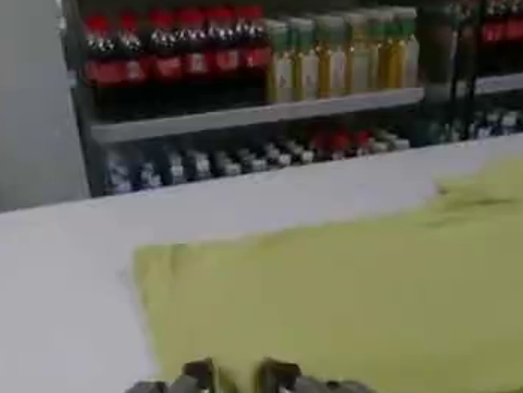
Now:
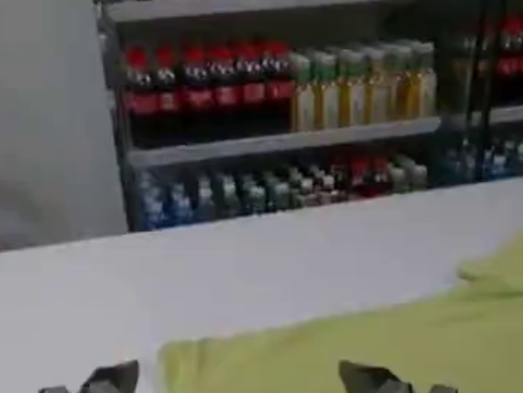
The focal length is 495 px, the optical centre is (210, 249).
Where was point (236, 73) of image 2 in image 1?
[208, 39]
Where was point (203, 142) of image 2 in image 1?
[173, 115]
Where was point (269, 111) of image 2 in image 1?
[244, 80]
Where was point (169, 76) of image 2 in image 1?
[134, 43]
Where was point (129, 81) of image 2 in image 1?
[90, 48]
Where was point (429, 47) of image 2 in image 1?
[412, 12]
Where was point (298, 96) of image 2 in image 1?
[274, 64]
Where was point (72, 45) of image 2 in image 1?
[29, 16]
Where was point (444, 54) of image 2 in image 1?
[426, 21]
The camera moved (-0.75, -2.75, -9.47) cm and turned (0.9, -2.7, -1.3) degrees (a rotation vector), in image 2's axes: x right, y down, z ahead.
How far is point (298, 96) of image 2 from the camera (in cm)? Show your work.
Same point in image 1: (274, 64)
Lens distortion: small
Corrected for the turn = (274, 64) rotated by (-0.9, 2.7, 1.3) degrees = (302, 73)
Shift in y = 73 - 96 = -23 px
Pixels from centre = 73 - 249 = -176 px
Depth = (focal length × move down - pixels from centre × move ahead) / shift = (495 × (-2.75) - (-176) × (-9.47)) / (-23) = (-1361.25 - 1666.72) / (-23) = -3027.97 / (-23) = 131.7 cm
